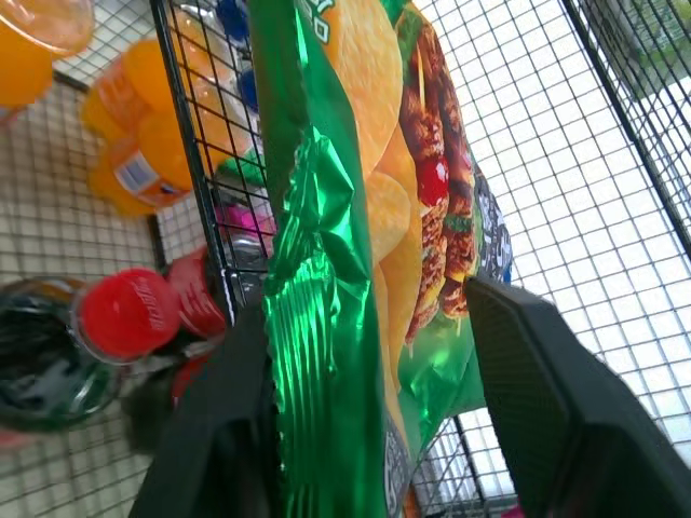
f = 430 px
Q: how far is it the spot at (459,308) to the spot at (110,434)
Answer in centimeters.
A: That's roughly 26.3 cm.
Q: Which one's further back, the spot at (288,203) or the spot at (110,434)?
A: The spot at (110,434) is deeper.
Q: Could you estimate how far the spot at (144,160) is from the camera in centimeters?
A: It's roughly 32.2 cm from the lens.
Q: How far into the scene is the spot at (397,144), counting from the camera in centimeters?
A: The camera is 12.5 cm from the spot at (397,144).
